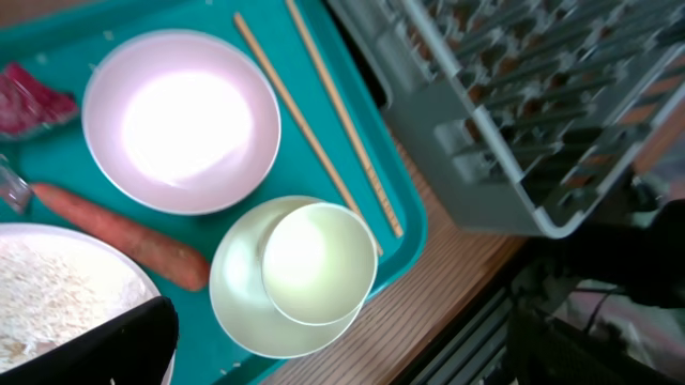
end effector to the plate at (x=272, y=336) axial (m): 0.105
the plate at (x=272, y=336) left/right of gripper: left
Vertical direction from the tool axis to the plate at (x=272, y=336) in wrist view: down
